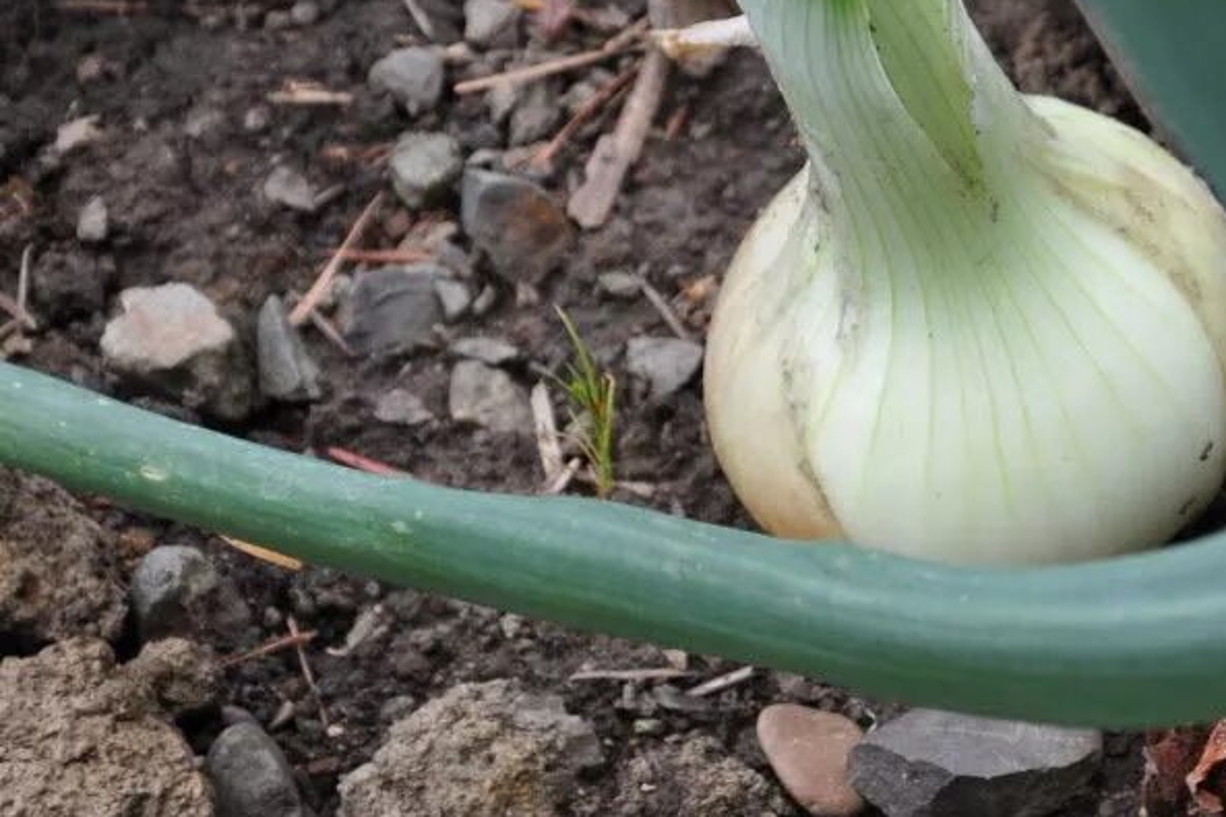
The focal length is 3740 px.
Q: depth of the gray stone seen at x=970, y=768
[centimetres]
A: 53.8 cm from the camera.
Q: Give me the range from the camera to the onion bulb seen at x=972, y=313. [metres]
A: The depth is 0.535 m.
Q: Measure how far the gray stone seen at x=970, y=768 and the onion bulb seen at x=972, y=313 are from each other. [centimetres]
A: Best guess: 6.6 cm.
